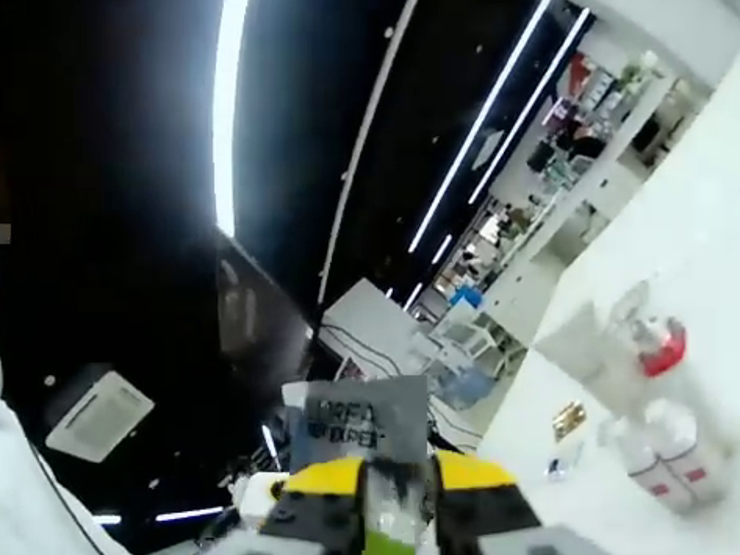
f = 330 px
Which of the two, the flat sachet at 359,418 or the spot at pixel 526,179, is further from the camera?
the spot at pixel 526,179
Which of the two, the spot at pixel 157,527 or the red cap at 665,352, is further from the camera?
the spot at pixel 157,527
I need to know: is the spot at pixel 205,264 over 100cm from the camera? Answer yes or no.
yes
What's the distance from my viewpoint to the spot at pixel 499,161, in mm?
5097mm
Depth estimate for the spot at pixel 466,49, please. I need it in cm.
294.0cm
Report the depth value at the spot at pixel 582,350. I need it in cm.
18.6cm
